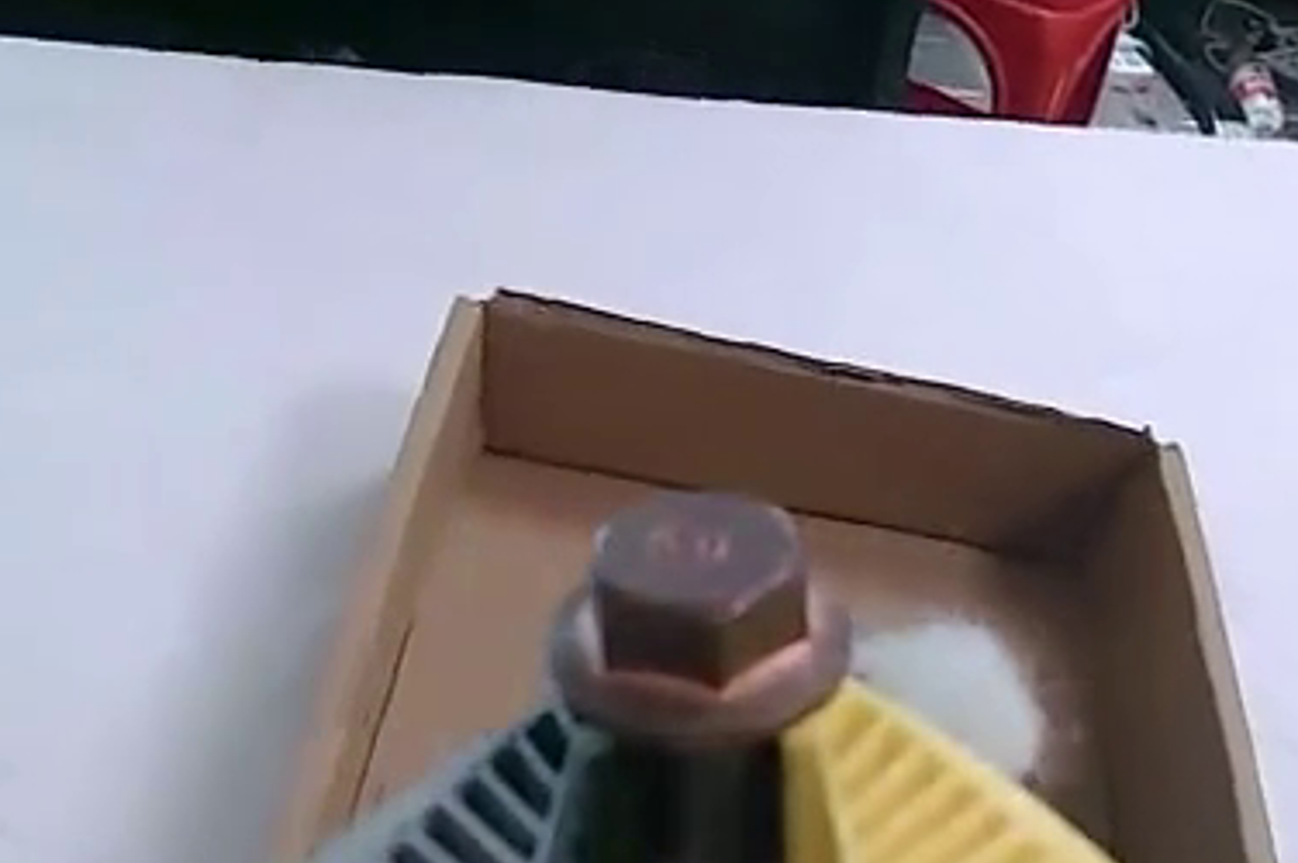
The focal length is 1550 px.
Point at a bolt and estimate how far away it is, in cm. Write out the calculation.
Position in the image: (699, 578)
Endpoints: (592, 590), (806, 590)
Size in the image = 806 − 592 = 214 px
Actual size ≈ 1.6 cm
Depth = focal length × actual size ÷ size in the image = 1550 × 1.6 ÷ 214 = 11.6 cm
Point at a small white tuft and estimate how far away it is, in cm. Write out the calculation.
Position in the image: (944, 671)
Endpoints: (891, 633), (1044, 734)
Size in the image = √((1044 − 891)² + (734 − 633)²) = 183 px
Actual size ≈ 3.9 cm
Depth = focal length × actual size ÷ size in the image = 1550 × 3.9 ÷ 183 = 33.0 cm
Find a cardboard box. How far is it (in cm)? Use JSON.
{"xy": [1044, 526], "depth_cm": 36.9}
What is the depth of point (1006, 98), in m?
1.549
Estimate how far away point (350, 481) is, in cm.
35.6
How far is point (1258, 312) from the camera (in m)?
0.492
